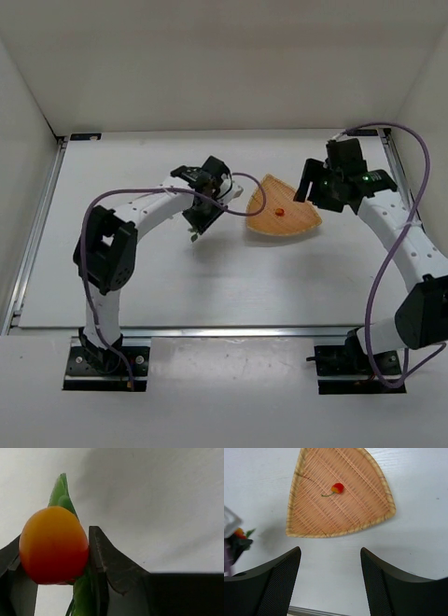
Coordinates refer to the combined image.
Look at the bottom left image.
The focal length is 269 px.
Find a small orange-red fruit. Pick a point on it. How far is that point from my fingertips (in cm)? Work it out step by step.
Where the fingertips would meet: at (64, 531), depth: about 14.9 cm
Small orange-red fruit: at (54, 545), depth: about 9.7 cm
Forward = object depth - fingertip depth = 9.7 - 14.9 = -5.2 cm
Right of the fingertips: about -0.2 cm
Down from the fingertips: about -0.1 cm
Total distance = sqrt(forward^2 + right^2 + down^2) = sqrt((-5.2)^2 + (-0.2)^2 + (-0.1)^2) = 5.2 cm
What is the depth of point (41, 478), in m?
0.20
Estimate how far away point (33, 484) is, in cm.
20.5
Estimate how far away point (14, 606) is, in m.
0.10
